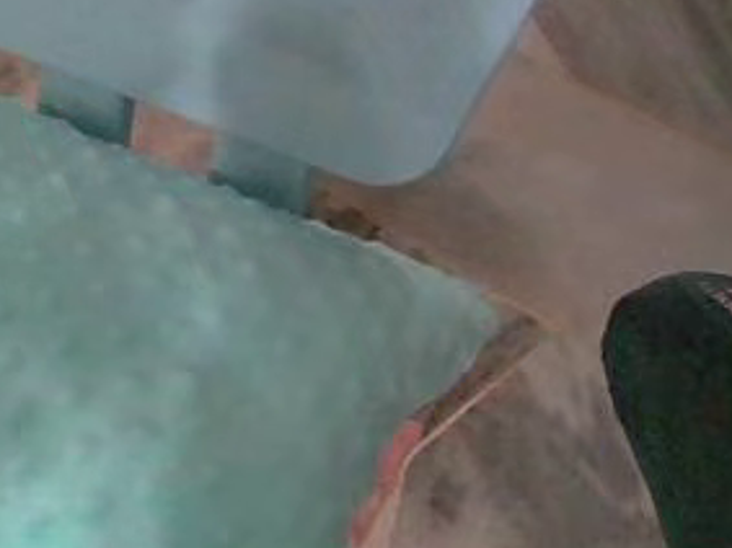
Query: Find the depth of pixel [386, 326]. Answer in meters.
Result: 0.419 m
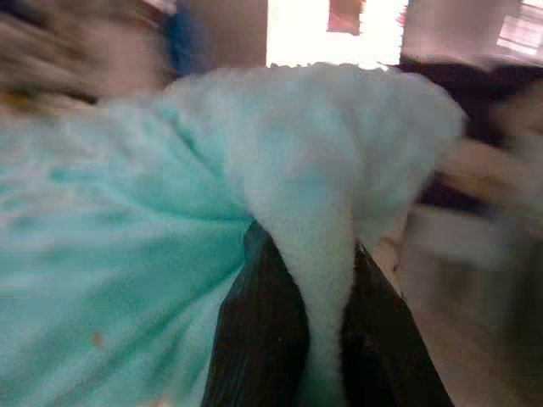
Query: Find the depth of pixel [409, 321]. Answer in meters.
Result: 0.062 m
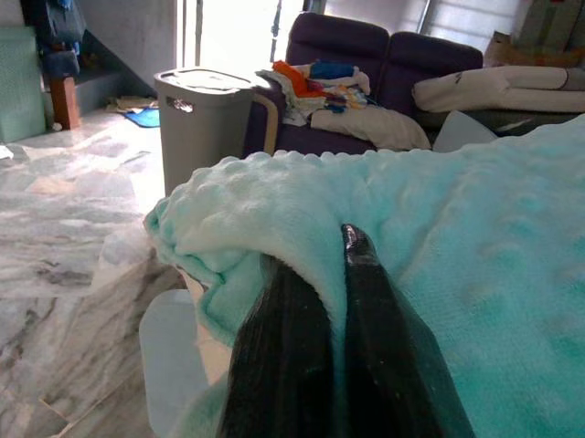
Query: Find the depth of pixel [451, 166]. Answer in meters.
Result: 0.160 m
